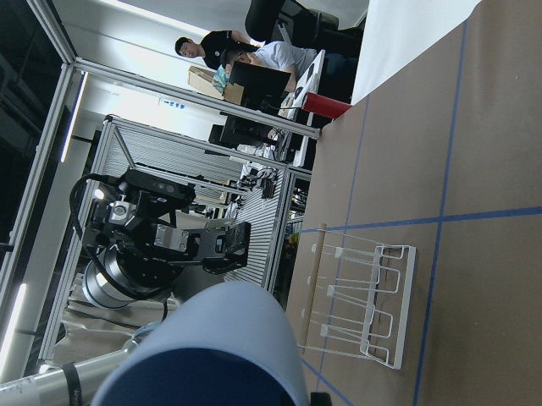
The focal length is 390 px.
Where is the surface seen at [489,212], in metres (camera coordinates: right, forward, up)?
(0.328, 0.588, -0.017)

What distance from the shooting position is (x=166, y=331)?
0.489 ft

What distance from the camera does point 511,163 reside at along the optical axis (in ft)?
1.864

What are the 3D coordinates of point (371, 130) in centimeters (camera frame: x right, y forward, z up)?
(27.4, 106.8, 19.4)

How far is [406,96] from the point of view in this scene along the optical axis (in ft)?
3.034

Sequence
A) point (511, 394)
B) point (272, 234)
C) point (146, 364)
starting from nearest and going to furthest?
point (146, 364)
point (511, 394)
point (272, 234)

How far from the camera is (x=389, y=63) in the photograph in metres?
1.292

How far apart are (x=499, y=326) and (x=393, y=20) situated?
45.20 inches

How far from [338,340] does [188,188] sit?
668 millimetres

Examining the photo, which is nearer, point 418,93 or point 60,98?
point 418,93

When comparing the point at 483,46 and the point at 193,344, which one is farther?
the point at 483,46

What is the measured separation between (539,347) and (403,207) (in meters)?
0.398

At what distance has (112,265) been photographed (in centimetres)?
39.3

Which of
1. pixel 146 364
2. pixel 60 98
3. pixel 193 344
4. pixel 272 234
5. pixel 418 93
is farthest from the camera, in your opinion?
pixel 272 234

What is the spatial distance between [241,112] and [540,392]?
120.2 cm

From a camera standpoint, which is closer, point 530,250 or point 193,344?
point 193,344

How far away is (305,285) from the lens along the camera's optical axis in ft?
4.221

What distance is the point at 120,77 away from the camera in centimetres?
133.8

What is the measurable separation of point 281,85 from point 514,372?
1927 mm

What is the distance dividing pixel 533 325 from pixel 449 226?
0.223m

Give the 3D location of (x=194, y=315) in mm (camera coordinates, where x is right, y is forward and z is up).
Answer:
(-32, 162, -47)

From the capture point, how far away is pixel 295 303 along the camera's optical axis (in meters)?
1.347

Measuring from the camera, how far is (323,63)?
7.119 ft
